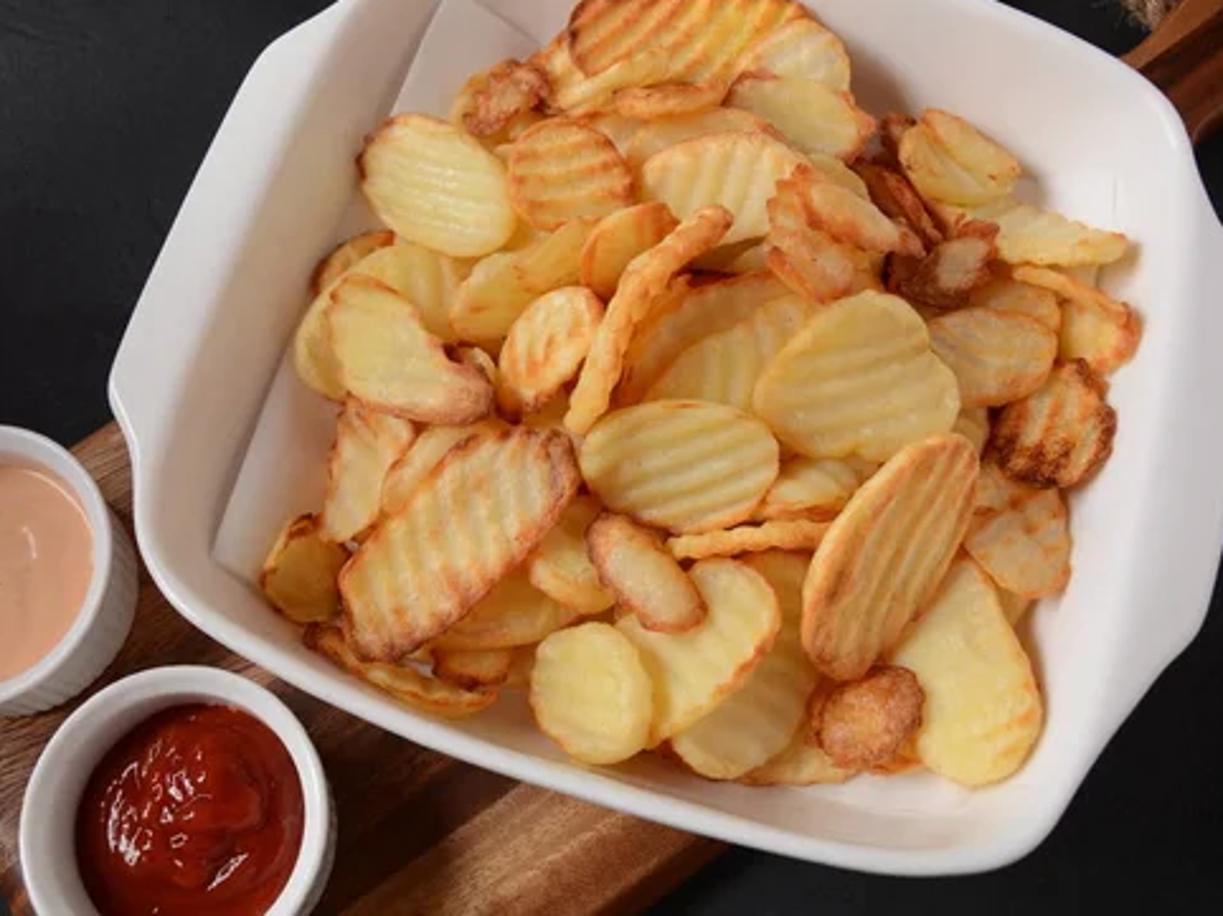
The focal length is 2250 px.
### So how far away from us is the pile of fried potato chip at (704,404) in this picture? Answer in mm.
481 mm.

### How far away from the viewer does the crinkle cut potato chip at (886,554) sit? Answer in mm.
472 mm.

### I want to know how far the point at (762,389) is from the camera. Answer in mm.
484 mm.

### what depth is the point at (3,678) at
Answer in mm.
525 mm.

### Distance of the point at (876,597) from the lens? Answer in mm.
475 mm.

### Find the distance between the point at (881,313) and the camera. Answer in mm.
486 mm.

